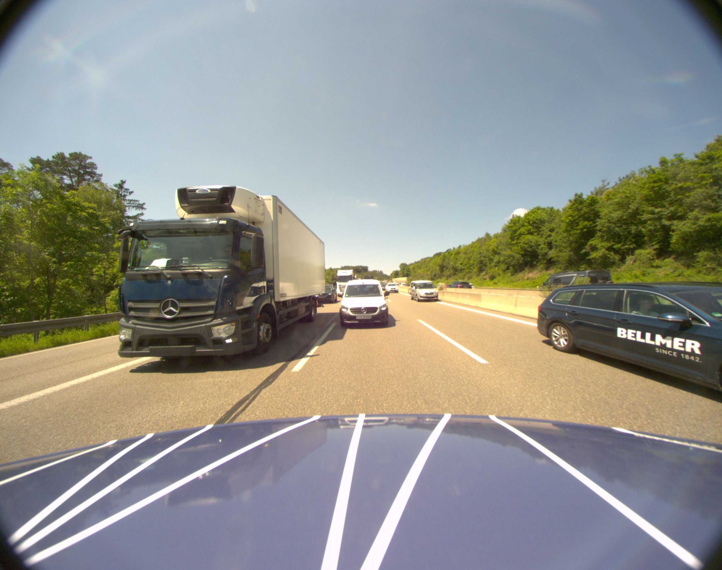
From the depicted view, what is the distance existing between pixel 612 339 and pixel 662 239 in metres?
45.6

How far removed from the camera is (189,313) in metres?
4.61

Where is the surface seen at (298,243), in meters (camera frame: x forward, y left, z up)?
(8.76, 2.21, 1.53)

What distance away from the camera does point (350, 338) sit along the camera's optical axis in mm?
7941

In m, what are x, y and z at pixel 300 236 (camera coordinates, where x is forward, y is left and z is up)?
(9.01, 2.22, 1.82)

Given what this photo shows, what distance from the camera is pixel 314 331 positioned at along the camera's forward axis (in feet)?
30.4

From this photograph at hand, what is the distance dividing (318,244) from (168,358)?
28.5ft

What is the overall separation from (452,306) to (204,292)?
15518mm

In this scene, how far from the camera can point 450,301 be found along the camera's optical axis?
19.8 m

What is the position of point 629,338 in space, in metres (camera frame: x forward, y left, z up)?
(3.87, -4.07, -0.77)

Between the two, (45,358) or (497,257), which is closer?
(45,358)

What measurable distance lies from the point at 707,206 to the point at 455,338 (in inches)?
1576

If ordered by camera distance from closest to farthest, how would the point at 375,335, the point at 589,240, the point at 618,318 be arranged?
the point at 618,318
the point at 375,335
the point at 589,240

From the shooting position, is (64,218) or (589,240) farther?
(589,240)

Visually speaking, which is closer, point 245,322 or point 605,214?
point 245,322

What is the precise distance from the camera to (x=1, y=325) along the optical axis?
15.7 meters

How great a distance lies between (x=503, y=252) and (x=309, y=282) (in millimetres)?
62304

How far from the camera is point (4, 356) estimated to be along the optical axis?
6472 mm

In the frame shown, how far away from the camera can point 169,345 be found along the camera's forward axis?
4.56 m

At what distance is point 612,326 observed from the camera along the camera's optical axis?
13.4 feet

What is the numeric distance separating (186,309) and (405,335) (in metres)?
5.95

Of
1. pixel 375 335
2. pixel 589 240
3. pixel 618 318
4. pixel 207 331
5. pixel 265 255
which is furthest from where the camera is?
pixel 589 240

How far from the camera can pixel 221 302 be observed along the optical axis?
514cm
